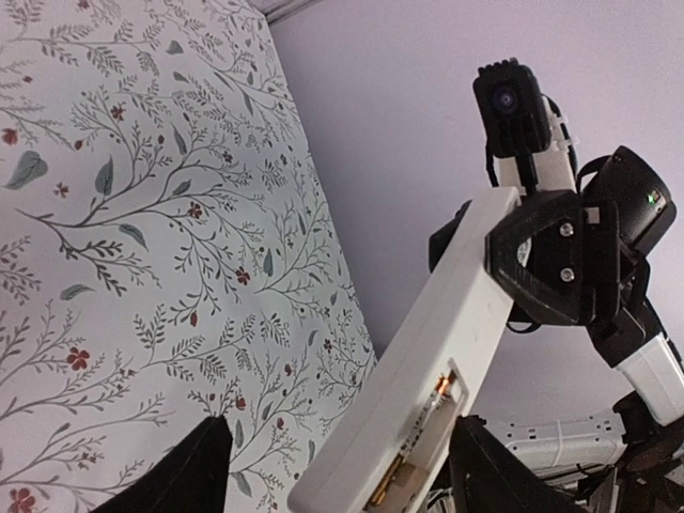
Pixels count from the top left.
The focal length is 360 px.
> Estimate the distance from the camera to the surface at <603, 343>. (Unit: centimeters)
23.2
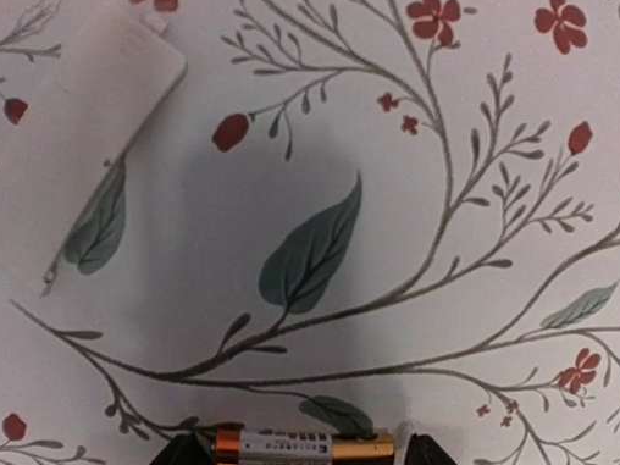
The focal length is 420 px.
> Estimate the distance from the camera to the surface at <201, 208>. (Unit: centimeters)
8.2
